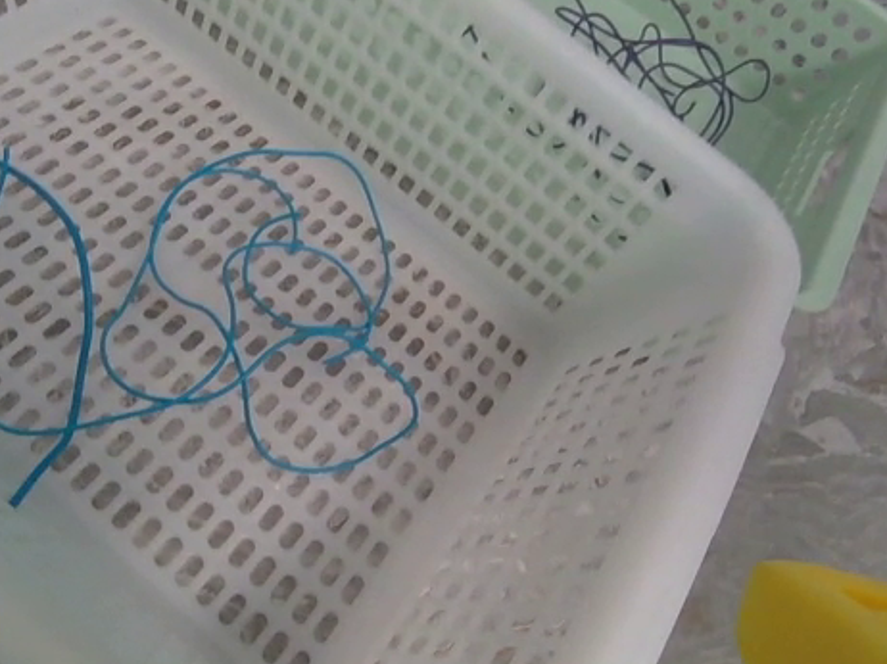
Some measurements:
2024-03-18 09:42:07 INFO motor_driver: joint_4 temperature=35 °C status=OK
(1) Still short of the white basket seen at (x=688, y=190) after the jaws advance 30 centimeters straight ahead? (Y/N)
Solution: N
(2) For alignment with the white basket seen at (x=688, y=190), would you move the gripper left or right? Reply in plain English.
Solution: In this image, the white basket seen at (x=688, y=190) sits on the gripper's right.
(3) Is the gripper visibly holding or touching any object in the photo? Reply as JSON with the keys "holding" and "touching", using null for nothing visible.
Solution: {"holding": null, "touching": null}
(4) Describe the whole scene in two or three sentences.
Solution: A white plastic basket with many small holes fills most of the view, and a loosely tangled blue cord lies inside it. Behind it is a pale green basket containing a tangle of dark cord. A grey patterned surface shows on the right, with part of a yellow object in the lower right corner.
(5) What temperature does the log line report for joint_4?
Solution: 35 °C
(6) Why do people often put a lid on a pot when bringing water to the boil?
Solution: A lid keeps heat in, so the water boils sooner.
